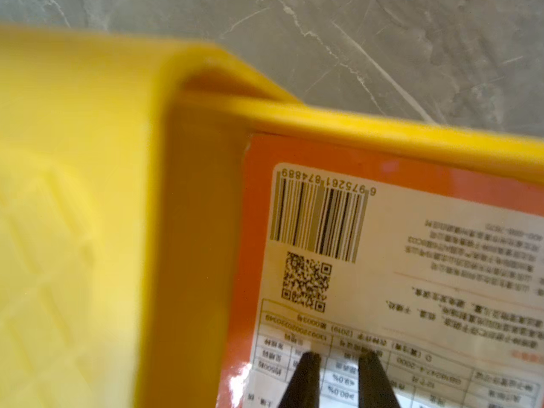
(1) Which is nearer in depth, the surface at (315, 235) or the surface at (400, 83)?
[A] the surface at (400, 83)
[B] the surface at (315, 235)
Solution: B
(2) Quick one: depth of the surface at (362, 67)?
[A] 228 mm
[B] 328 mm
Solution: A
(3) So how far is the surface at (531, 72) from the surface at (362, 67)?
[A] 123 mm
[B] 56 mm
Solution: A
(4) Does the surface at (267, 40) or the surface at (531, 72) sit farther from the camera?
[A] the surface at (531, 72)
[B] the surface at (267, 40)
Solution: B
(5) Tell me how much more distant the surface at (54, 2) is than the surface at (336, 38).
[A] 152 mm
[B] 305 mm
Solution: A
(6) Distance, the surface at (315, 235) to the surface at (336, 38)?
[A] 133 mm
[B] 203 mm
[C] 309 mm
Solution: B
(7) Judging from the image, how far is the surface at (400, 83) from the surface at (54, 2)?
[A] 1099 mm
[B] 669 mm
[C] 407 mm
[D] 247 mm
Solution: C
